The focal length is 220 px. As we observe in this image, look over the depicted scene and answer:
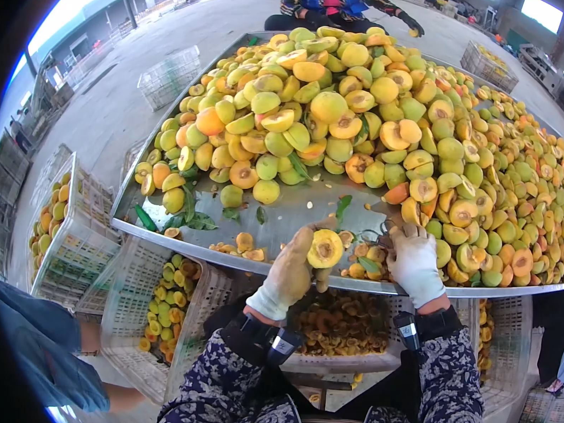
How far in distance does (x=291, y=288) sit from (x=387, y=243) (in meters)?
0.215

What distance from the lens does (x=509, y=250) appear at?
12.41 inches

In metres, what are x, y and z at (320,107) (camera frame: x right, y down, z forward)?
(0.065, -0.193, 0.366)

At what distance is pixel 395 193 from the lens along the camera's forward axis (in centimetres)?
40.5

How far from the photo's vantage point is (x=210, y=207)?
0.492 m

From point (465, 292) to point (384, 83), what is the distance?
0.473m

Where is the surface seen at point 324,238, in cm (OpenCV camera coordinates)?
(6.0, 3.8, 30.3)

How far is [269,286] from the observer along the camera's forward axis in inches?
11.11

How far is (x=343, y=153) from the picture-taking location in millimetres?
427

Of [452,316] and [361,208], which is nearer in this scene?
[452,316]

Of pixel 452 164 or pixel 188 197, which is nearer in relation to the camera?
pixel 452 164

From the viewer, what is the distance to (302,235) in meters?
0.285

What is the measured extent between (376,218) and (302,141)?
222 millimetres

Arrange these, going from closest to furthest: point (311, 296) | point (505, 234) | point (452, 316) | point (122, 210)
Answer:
point (452, 316), point (505, 234), point (122, 210), point (311, 296)

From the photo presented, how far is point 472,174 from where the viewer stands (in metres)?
0.355

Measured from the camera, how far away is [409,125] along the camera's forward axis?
0.355m

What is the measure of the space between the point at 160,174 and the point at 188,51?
67.69 inches

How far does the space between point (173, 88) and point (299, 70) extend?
147.1 cm

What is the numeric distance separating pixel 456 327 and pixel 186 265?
86.2 centimetres

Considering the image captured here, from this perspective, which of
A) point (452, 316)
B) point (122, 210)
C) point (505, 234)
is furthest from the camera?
point (122, 210)

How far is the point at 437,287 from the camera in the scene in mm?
260

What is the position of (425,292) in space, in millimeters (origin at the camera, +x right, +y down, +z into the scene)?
(212, 124, 261)

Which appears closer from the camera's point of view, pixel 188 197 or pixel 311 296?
pixel 188 197
